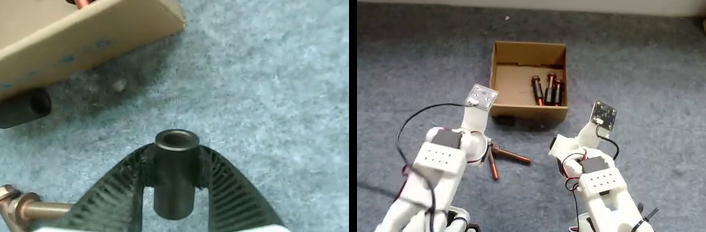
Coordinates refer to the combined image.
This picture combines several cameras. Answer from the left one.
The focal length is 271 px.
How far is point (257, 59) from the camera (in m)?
0.139
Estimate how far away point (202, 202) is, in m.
0.145
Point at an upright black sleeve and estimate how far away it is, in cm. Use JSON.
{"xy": [174, 192], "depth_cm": 11.1}
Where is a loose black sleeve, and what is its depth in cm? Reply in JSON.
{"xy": [21, 108], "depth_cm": 16.8}
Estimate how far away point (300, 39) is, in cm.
13.3
